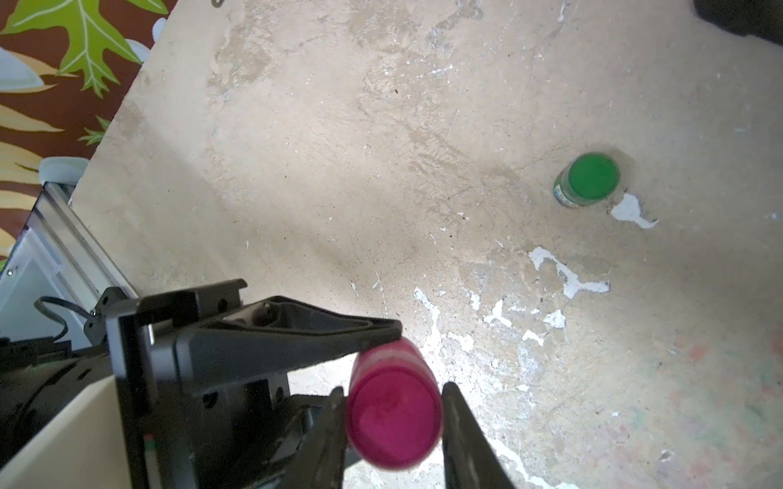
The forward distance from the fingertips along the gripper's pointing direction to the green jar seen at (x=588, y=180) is 13.2 cm.
